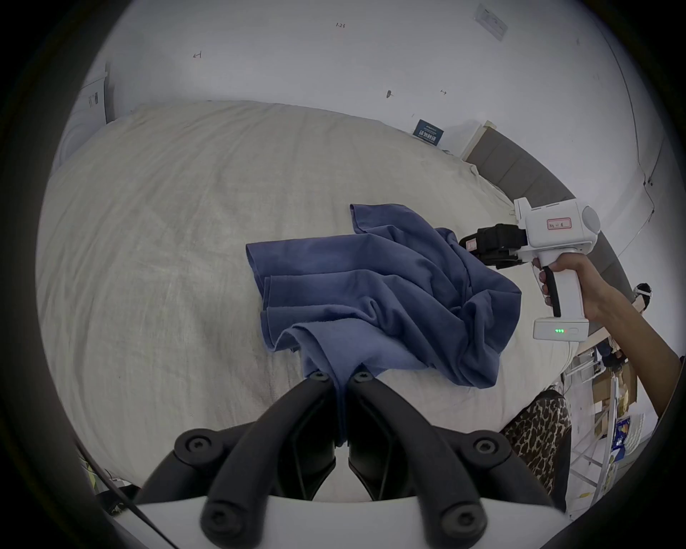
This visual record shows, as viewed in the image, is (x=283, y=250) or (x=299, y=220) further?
(x=299, y=220)

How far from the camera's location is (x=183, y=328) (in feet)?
0.471

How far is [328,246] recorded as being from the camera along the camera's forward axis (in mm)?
219

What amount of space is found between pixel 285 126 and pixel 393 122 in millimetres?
725

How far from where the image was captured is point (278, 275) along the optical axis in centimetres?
19.7

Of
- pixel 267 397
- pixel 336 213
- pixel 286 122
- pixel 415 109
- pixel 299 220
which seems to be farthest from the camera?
pixel 415 109

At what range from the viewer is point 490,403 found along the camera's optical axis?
7.70 inches

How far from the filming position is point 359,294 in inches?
7.55

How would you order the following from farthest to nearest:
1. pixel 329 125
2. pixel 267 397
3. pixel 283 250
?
1. pixel 329 125
2. pixel 283 250
3. pixel 267 397

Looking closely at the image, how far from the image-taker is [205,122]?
14.73 inches

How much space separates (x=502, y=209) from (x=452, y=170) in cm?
26.7

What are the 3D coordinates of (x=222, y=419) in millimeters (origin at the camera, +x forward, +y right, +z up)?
(117, -98, -118)

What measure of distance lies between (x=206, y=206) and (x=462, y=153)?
1.394m

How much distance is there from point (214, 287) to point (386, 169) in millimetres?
447

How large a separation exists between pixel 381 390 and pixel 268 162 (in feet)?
1.253

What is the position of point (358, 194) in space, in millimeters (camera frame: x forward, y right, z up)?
(338, 26, 143)

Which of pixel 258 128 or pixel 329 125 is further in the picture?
pixel 329 125

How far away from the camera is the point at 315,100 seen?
0.736 m

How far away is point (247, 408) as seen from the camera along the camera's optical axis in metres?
0.131

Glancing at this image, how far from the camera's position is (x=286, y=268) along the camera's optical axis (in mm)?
204

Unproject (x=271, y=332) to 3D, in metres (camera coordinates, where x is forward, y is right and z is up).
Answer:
(0.162, -0.061, -0.049)

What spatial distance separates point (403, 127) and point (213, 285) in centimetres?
118.5

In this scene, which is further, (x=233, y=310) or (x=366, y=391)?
(x=233, y=310)
